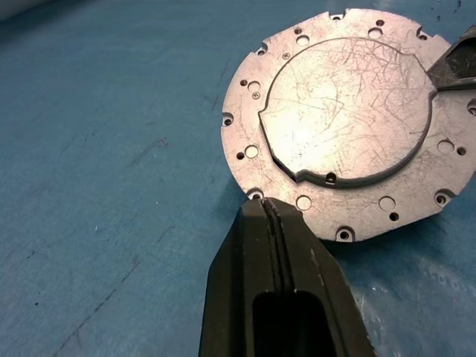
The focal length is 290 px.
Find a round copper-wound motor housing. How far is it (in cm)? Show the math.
Position in the image: (339, 128)
Endpoints: (230, 168), (437, 91)
Size in the image = √((437 − 230)² + (168 − 91)²) = 221 px
Physical size ≈ 8.2 cm
Distance from the camera = focal length × physical size ÷ size in the image = 290 × 8.2 ÷ 221 = 10.8 cm
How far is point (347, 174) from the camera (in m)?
0.102
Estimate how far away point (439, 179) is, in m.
0.099
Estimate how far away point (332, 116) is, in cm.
11.1
